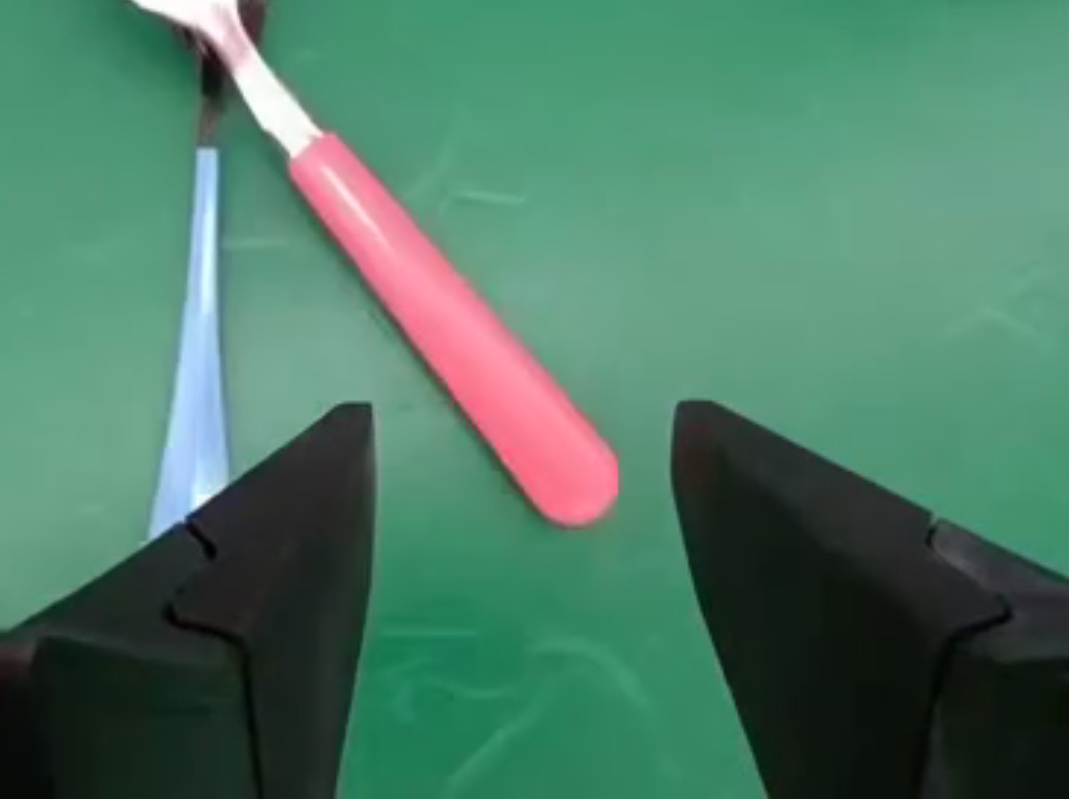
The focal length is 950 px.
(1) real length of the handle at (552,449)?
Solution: Approximately 4 inches.
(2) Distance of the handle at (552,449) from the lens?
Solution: Approximately 8 inches.
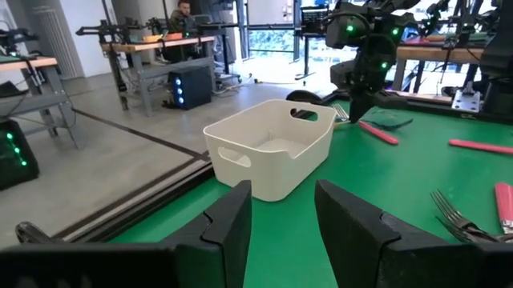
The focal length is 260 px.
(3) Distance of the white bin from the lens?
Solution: Approximately 13 inches.
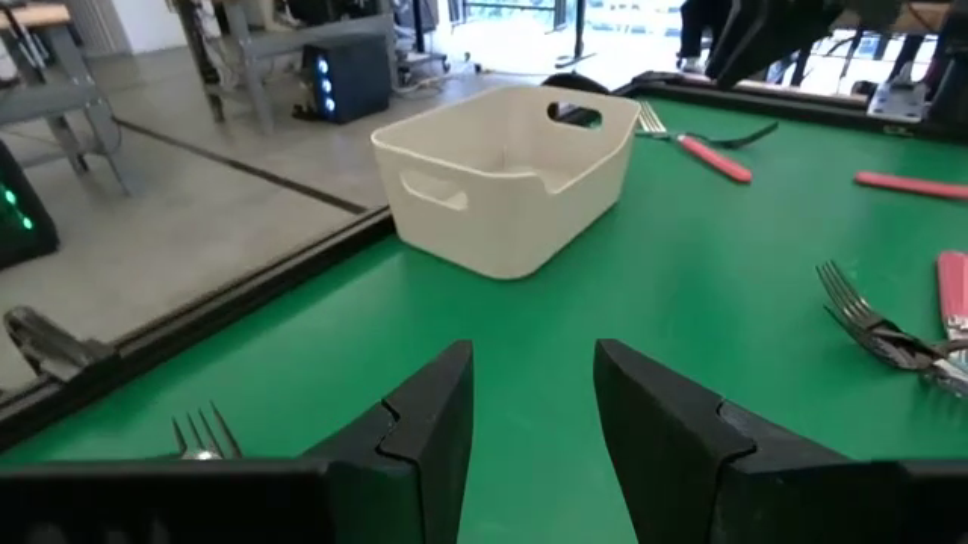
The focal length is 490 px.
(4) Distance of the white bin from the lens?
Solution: Approximately 12 inches.
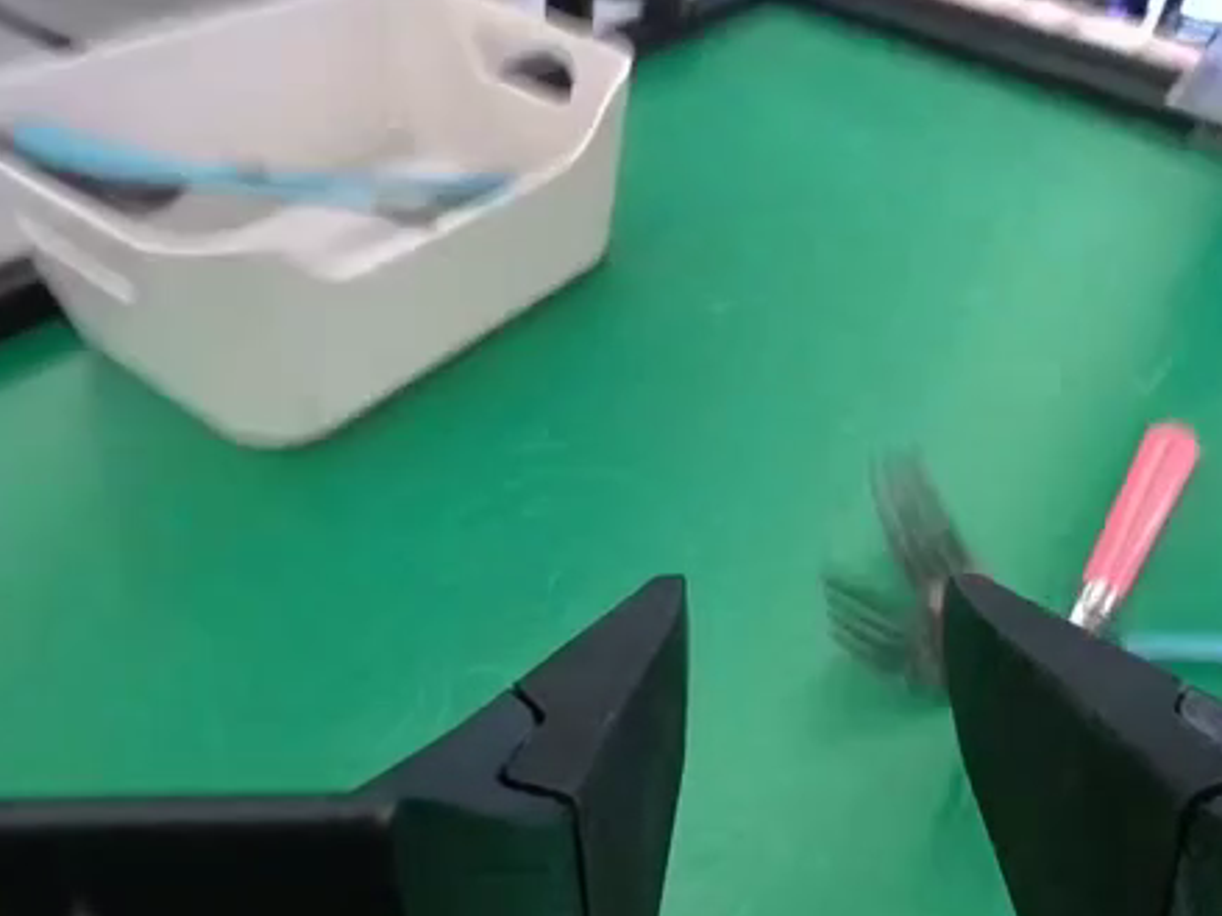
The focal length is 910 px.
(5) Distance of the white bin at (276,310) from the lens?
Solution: Approximately 10 inches.
